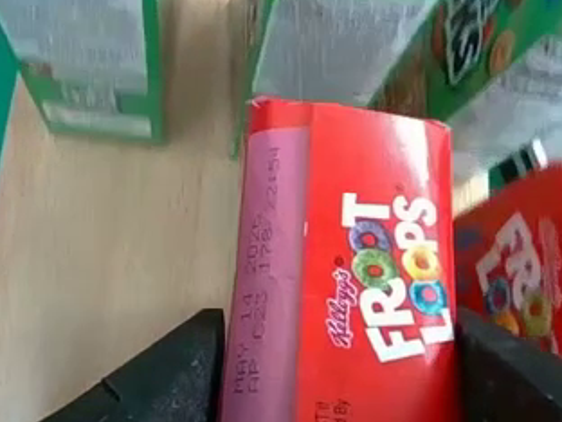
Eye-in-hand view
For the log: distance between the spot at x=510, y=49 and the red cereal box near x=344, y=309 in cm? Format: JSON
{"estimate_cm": 10.1}
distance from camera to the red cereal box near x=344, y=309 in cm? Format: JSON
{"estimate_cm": 9.0}
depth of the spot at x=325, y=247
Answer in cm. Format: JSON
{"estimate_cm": 9.3}
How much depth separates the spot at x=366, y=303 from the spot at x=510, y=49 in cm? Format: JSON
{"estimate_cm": 6.4}
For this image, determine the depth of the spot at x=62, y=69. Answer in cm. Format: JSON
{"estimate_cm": 17.0}
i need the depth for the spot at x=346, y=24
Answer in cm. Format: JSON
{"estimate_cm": 13.8}
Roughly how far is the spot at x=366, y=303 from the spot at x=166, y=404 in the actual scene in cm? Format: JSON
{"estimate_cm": 3.6}
